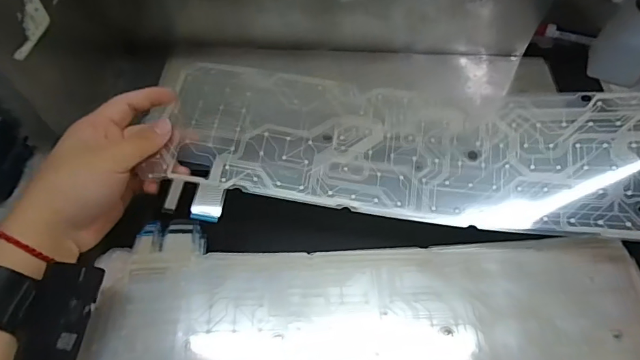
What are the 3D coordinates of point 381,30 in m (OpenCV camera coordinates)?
(0.070, -0.169, 0.480)

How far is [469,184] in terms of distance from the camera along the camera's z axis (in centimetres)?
34.8

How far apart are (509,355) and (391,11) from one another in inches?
13.82

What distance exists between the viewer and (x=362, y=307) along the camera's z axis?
32.1 cm

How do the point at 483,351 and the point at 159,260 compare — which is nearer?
the point at 483,351

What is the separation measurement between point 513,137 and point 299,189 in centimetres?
18.7

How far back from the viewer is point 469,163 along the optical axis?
354mm

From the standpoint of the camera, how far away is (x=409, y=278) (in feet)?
1.094

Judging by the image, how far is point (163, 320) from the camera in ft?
1.042

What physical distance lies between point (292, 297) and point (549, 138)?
0.806 ft

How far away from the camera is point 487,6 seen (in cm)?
45.5

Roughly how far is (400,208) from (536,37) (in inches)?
13.49

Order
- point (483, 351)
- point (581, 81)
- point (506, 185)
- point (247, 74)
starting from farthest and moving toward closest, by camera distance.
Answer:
1. point (581, 81)
2. point (247, 74)
3. point (506, 185)
4. point (483, 351)

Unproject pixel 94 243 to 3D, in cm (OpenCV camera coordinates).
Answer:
(-18.0, 5.1, 34.1)

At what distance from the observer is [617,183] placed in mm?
316

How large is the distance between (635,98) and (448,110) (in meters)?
0.145

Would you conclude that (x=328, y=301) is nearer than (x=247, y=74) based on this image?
Yes

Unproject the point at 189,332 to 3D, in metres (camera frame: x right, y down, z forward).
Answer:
(-0.096, 0.113, 0.313)

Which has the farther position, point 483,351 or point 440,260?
point 440,260

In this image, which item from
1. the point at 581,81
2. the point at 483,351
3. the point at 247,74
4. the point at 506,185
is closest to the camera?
the point at 483,351

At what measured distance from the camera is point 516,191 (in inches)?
13.33

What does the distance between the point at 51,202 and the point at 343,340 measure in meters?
0.232

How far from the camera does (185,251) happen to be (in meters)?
0.351
